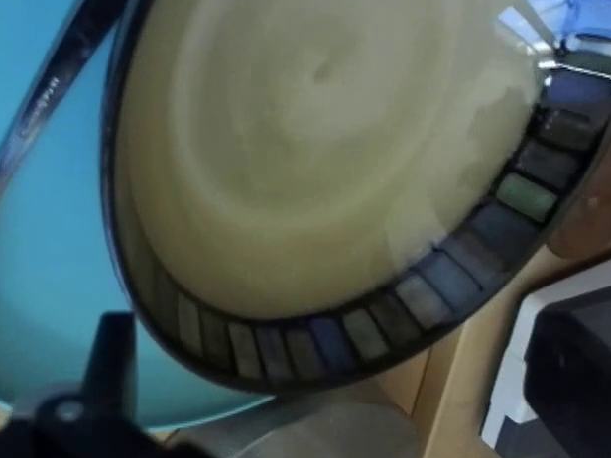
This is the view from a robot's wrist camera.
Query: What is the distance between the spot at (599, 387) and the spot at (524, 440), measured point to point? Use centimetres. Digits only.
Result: 30.1
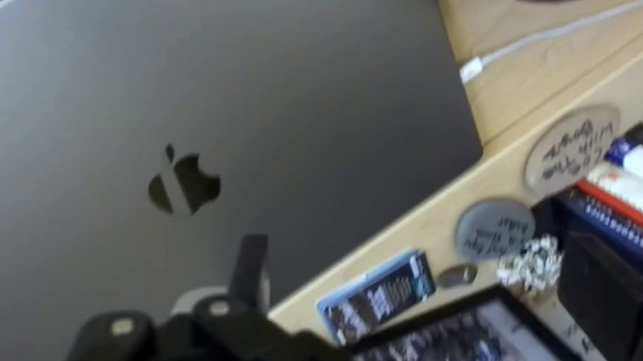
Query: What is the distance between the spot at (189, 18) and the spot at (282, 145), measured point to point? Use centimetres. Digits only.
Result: 8.8
